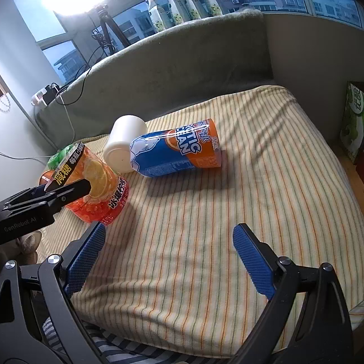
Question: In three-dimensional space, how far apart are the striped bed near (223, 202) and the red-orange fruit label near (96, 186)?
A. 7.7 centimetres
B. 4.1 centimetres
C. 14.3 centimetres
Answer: C

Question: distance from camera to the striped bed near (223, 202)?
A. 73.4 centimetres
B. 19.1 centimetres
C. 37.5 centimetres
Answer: B

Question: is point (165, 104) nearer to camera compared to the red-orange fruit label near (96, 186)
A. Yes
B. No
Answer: B

